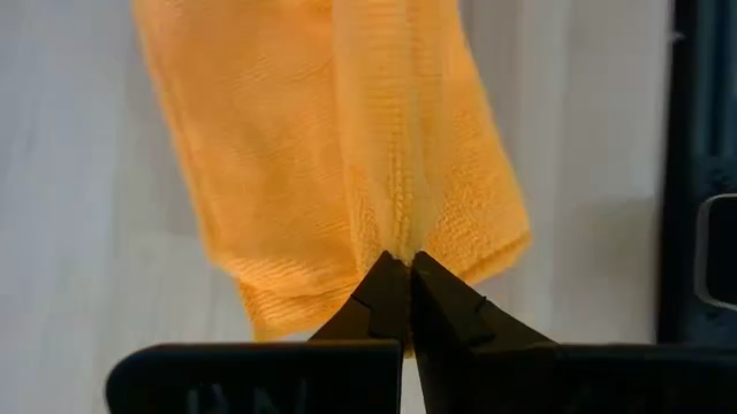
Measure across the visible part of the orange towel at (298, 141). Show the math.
Physical size ~ 12.3 cm
Endpoints: (187, 177), (480, 85)
Size in pixels = sqrt((480 - 187)**2 + (177 - 85)**2) = 307 px
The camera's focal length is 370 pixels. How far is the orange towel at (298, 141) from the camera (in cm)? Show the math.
Distance = focal length * physical size / size in pixels = 370 * 12.3 / 307 = 14.8 cm
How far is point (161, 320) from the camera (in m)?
0.151
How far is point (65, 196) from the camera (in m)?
0.152
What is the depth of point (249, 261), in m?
0.144
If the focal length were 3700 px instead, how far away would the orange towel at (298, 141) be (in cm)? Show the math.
Distance = focal length * physical size / size in pixels = 3700 * 12.3 / 307 = 148.2 cm
